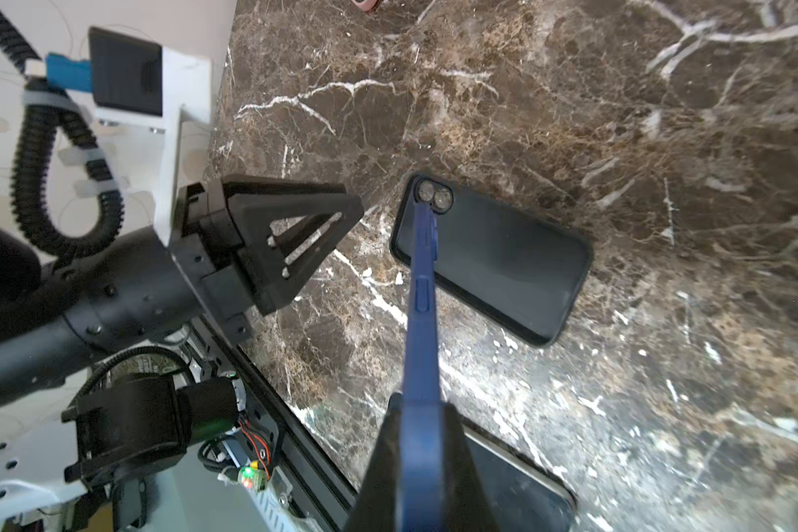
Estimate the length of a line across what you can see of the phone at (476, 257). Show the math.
Physical size ≈ 15.3 cm
Opposite edges: (395, 224), (575, 297)
Apparent size = sqrt((575 - 395)^2 + (297 - 224)^2) = 194 px
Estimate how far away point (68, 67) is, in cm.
14.0
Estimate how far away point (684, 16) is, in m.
0.180
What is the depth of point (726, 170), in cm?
16.6
